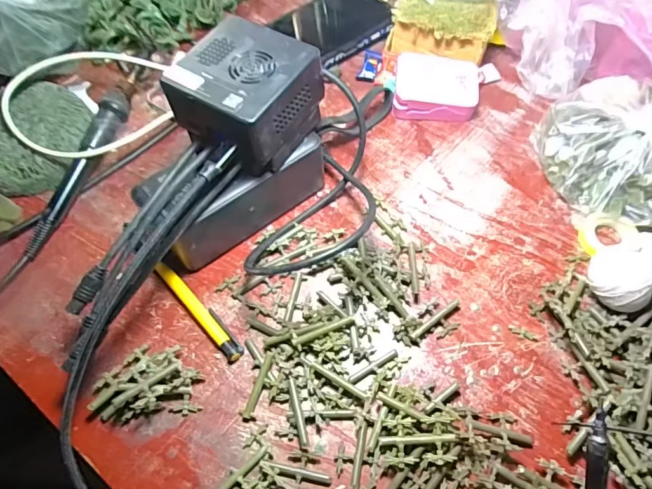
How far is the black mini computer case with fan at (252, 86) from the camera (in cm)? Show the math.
Endpoints: (199, 40), (306, 138)
Actual size ≈ 9.8 cm
Size in the image = √((306 - 199)² + (138 - 40)²) = 145 px
Focal length ≈ 440 px
Depth = focal length · actual size / size in the image = 440 · 9.8 / 145 = 29.7 cm
